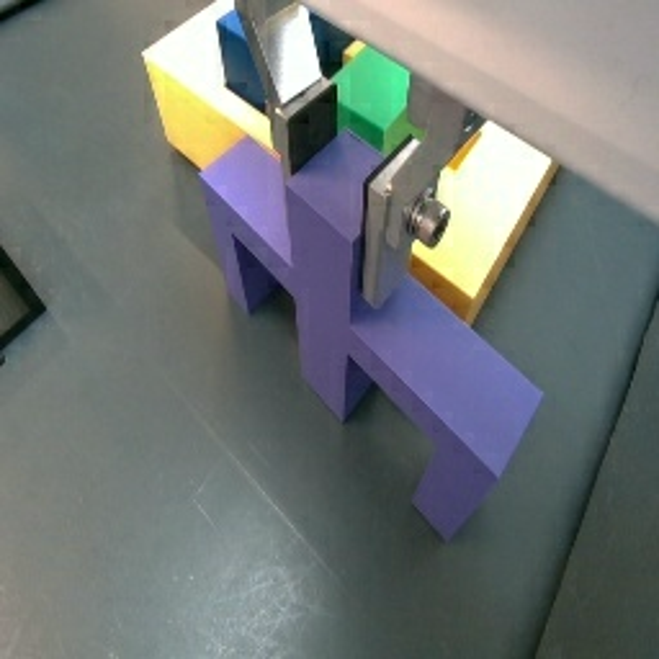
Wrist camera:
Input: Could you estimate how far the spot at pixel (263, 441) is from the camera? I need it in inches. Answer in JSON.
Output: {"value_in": 7.9}
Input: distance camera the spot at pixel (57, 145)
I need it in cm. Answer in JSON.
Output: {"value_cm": 29.8}
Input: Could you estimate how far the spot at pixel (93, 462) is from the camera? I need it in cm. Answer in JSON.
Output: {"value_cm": 19.7}
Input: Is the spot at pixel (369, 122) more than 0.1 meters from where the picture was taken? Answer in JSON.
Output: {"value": true}
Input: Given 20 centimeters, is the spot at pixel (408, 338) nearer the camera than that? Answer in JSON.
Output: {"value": true}
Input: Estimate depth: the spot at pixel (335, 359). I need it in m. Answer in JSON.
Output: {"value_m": 0.180}
